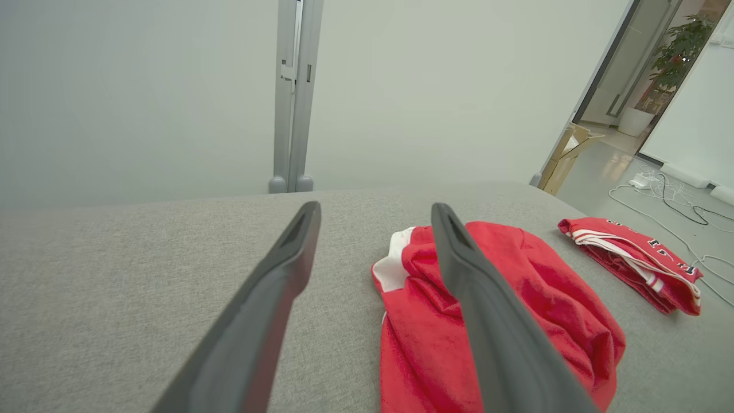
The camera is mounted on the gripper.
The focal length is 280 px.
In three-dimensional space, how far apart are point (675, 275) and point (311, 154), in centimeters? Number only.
66
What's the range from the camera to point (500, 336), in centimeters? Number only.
6
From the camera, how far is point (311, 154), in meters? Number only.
0.68
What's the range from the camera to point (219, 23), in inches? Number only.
19
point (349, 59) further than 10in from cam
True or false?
true
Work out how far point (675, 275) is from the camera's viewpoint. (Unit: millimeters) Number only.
327
